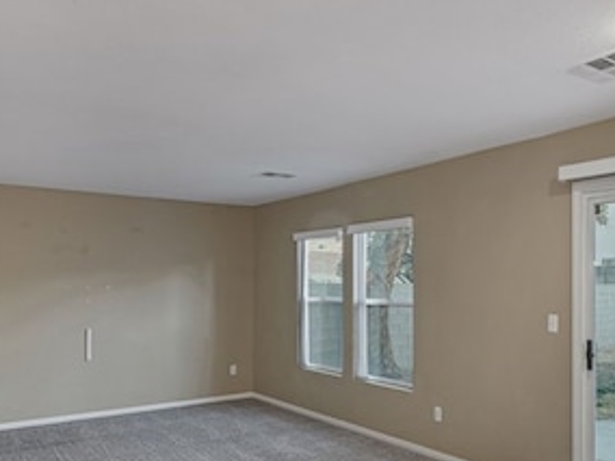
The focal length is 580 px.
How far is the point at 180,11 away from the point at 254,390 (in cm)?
570

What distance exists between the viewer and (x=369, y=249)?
226 inches

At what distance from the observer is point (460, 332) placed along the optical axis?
442 centimetres

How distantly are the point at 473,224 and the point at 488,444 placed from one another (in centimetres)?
167

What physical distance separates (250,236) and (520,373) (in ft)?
14.3

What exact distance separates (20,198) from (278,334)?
9.81 ft

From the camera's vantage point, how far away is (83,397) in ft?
20.9

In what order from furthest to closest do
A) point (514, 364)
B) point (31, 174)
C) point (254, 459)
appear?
point (31, 174) > point (254, 459) > point (514, 364)

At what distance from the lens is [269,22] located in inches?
95.9

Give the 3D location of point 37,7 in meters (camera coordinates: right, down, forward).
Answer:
(-0.98, -0.82, 2.41)

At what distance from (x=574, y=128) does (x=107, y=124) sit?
3.02m

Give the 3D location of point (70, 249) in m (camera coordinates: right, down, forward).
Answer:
(-2.41, 0.24, 6.47)

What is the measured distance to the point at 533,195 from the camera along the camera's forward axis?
154 inches

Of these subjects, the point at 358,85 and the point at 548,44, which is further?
the point at 358,85

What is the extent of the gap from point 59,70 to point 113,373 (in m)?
4.27

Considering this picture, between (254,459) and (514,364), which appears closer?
(514,364)

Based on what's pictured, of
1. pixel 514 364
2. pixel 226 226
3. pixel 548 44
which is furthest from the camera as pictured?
pixel 226 226

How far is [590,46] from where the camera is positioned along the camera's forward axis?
249cm

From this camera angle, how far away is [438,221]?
4696 mm

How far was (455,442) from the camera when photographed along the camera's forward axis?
4.36 meters

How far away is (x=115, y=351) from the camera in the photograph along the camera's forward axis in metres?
6.57

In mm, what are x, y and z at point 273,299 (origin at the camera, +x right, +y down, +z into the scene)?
(-357, 854, 7038)
